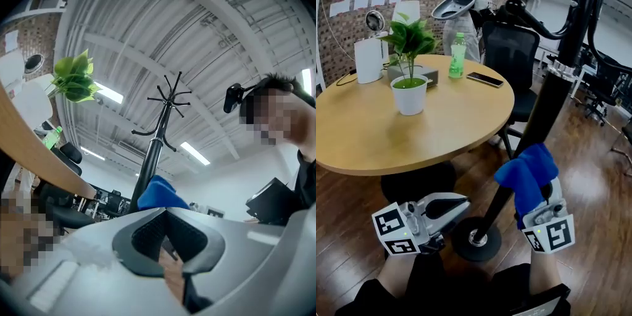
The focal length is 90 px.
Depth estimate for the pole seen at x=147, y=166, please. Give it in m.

Maybe 0.29m.

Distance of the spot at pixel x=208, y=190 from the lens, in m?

Roughly 3.09m.

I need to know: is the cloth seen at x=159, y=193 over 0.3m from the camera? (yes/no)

no

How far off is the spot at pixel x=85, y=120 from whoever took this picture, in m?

Estimated at 2.93m.

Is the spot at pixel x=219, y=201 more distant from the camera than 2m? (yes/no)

yes

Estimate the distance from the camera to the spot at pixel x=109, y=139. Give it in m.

Somewhere near 3.55m.

